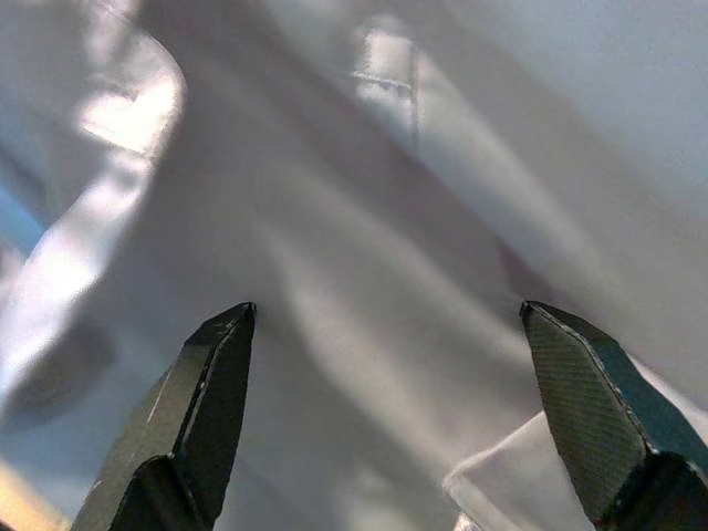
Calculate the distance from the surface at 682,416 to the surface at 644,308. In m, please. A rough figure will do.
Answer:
0.03 m
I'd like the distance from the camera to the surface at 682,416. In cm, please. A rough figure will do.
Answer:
7 cm
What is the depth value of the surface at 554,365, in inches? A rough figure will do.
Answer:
4 in
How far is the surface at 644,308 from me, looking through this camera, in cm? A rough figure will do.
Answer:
9 cm
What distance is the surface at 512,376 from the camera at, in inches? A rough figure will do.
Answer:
4 in
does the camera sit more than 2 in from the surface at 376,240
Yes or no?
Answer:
yes
